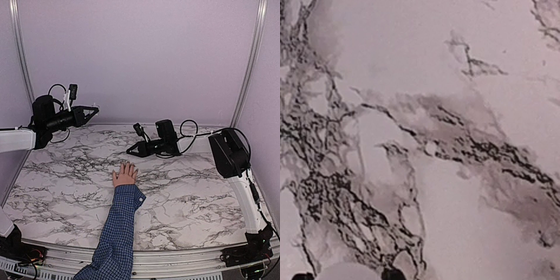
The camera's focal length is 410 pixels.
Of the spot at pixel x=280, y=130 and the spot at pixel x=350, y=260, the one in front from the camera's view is the spot at pixel x=350, y=260.
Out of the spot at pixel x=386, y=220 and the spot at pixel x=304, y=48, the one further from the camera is the spot at pixel x=304, y=48.
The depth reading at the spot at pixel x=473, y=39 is 18 centimetres.
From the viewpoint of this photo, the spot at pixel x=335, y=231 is 17 centimetres away.
